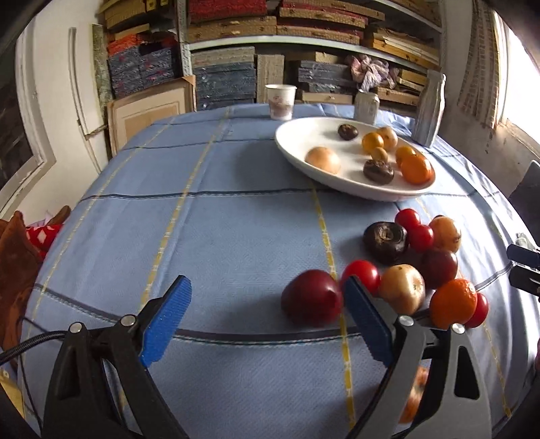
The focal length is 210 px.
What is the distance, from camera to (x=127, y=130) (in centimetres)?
103.4

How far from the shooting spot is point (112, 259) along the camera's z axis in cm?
16.9

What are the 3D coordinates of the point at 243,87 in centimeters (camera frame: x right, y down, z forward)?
(-14.8, -84.9, 110.5)

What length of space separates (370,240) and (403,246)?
1.30 inches

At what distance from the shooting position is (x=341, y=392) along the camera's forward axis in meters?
0.09

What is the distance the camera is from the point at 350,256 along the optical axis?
174mm

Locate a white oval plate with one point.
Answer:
(297, 154)

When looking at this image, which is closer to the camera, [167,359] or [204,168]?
[167,359]

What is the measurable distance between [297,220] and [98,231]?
240mm

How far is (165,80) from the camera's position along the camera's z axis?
101.3 centimetres

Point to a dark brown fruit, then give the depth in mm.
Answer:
(385, 241), 161 mm

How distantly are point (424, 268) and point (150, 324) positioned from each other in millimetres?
196

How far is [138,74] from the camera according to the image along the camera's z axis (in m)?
0.94

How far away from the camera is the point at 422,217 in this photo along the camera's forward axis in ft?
0.69

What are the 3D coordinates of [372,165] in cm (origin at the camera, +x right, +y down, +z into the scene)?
(13.5, -7.3, 23.7)

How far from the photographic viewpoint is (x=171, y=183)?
0.857ft

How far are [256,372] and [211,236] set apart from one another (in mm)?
128

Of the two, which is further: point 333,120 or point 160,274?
point 333,120

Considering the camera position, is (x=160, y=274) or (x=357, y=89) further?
(x=357, y=89)

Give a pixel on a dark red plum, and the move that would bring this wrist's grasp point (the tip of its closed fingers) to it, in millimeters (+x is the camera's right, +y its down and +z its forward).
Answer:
(312, 302), offset (28, 13, -13)
